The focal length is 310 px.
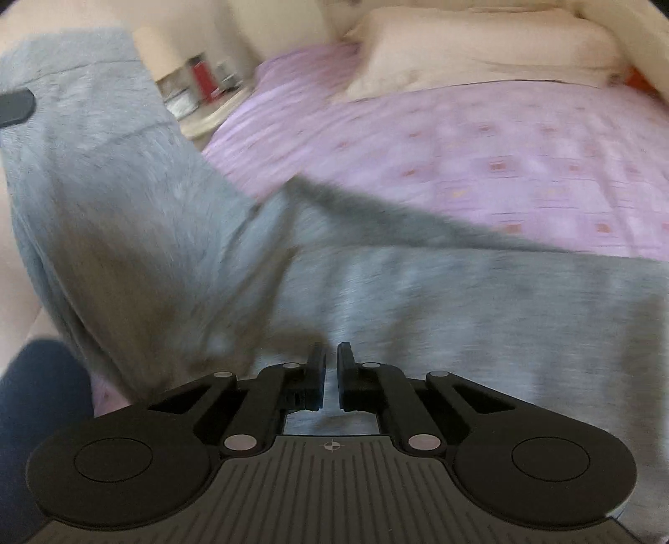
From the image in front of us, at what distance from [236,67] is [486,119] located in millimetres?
956

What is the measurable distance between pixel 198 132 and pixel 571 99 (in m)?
0.812

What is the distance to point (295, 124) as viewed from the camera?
0.430 metres

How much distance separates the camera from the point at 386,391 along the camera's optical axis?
0.080 m

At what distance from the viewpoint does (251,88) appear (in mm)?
775

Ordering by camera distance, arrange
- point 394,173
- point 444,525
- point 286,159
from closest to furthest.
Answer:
point 444,525
point 394,173
point 286,159

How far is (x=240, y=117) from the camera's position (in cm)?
56.0

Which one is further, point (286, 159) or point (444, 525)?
point (286, 159)

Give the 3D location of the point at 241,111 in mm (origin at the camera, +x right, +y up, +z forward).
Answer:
(-199, 372, 585)

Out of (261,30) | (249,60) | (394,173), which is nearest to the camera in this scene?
(394,173)

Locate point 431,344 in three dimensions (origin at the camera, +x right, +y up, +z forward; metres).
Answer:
(0.048, -0.030, 0.145)

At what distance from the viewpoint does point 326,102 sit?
18.25 inches

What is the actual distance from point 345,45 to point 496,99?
1.980 feet

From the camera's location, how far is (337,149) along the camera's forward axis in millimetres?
336

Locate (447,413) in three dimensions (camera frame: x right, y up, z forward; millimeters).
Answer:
(29, -33, 71)

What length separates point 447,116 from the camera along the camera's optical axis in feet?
1.049

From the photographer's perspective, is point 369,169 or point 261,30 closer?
point 369,169

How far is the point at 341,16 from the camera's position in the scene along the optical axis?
0.642 meters

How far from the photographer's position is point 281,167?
13.72 inches

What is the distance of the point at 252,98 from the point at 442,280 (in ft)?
2.229

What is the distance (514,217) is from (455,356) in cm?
13.0

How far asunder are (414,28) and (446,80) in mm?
118

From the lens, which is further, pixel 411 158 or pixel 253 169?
pixel 253 169
